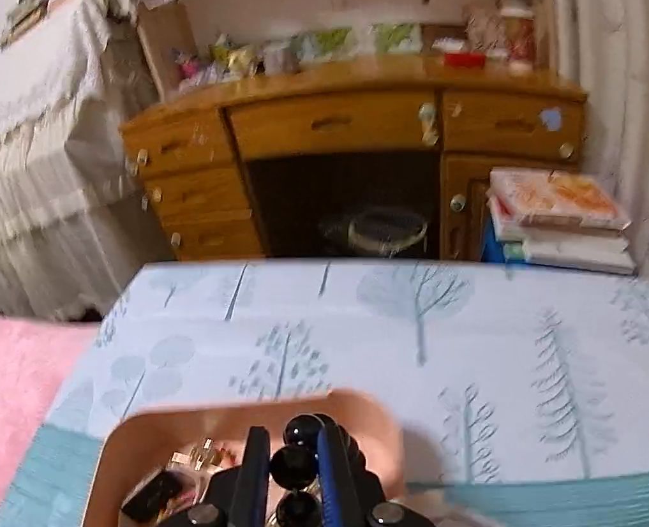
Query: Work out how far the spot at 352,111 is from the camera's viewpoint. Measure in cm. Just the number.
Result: 83.1
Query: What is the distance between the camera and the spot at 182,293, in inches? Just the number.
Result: 14.7
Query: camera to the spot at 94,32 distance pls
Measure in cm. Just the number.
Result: 88.6
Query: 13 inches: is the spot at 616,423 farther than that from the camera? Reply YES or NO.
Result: NO
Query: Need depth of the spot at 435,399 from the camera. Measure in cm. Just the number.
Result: 23.8
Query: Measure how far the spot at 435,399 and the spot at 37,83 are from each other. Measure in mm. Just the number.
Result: 1400
